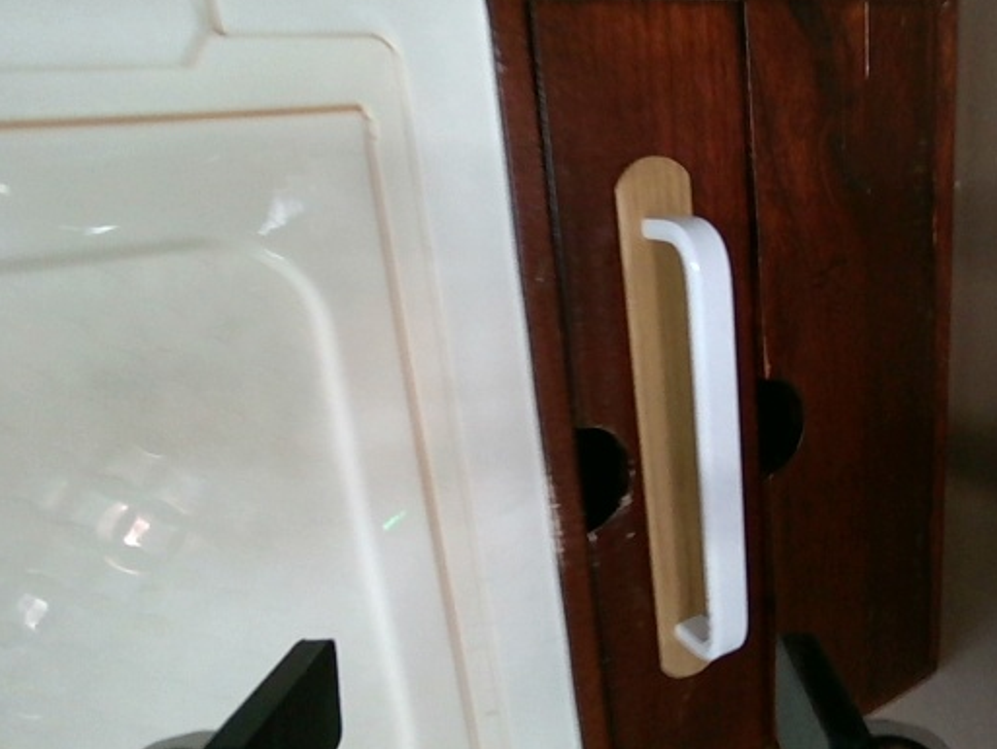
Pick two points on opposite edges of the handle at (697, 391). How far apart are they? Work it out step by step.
Physical size ≈ 16.4 cm
Endpoints: (683, 219), (719, 655)
Apparent size = √((719 − 683)² + (655 − 219)²) = 437 px
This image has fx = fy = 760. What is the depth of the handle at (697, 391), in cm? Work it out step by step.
Distance from the camera = focal length × physical size ÷ apparent size = 760 × 16.4 ÷ 437 = 28.5 cm
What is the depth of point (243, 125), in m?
0.203
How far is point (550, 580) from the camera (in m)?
0.280
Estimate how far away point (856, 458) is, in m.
0.341
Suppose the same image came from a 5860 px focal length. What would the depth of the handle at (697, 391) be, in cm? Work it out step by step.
Distance from the camera = focal length × physical size ÷ apparent size = 5860 × 16.4 ÷ 437 = 219.9 cm
